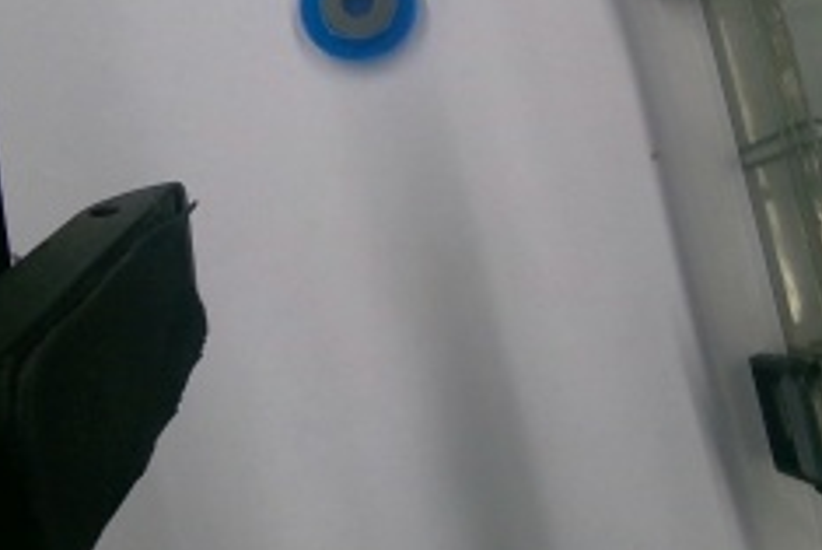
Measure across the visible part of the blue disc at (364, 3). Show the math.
Real size ~ 2.8 cm
Endpoints: (302, 3), (417, 3)
Size in the image = 417 - 302 = 115 px
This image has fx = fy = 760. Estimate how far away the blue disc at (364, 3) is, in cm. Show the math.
Distance from the camera = focal length * real size / size in the image = 760 * 2.8 / 115 = 18.5 cm
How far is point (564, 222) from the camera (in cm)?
18.8
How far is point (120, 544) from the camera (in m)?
0.18
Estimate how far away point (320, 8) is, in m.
0.19
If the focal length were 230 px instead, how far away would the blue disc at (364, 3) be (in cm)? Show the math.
Distance from the camera = focal length * real size / size in the image = 230 * 2.8 / 115 = 5.6 cm
